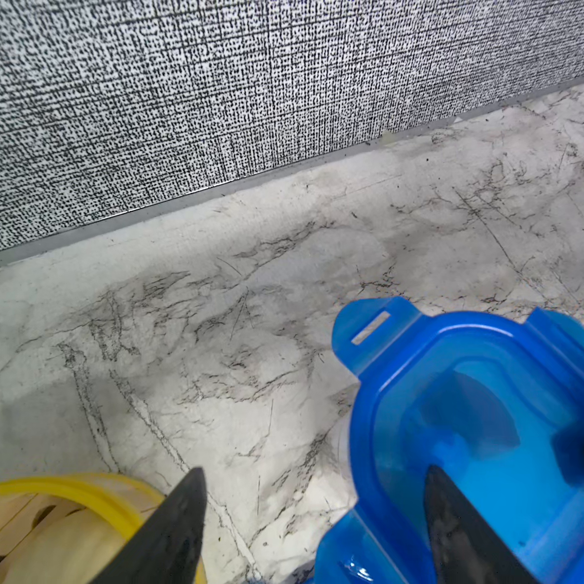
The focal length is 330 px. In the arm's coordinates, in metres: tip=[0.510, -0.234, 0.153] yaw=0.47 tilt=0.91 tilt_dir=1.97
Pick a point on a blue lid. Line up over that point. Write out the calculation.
Blue lid: at (483, 398)
Spot straight below the gripper: (289, 470)
Gap right in the picture ≈ 0.058 m
Gap up in the picture ≈ 0.023 m
Picture right, in the arm's axes = (cos(yaw), sin(yaw)) = (cos(0.47), sin(0.47)) = (0.892, 0.453)
Picture up, in the arm's axes = (-sin(yaw), cos(yaw)) = (-0.453, 0.892)
Move = gap right × picture right + gap up × picture up = 0.058 × (0.892, 0.453) + 0.023 × (-0.453, 0.892) = (0.041, 0.047) m
Goal = tip + move = (0.510, -0.234) + (0.041, 0.047) = (0.551, -0.187) m
Distance to move = √(0.041² + 0.047²) = 0.062 m
Lined up before moving (within 0.02 m)? 0.062 ≥ 0.02, so no
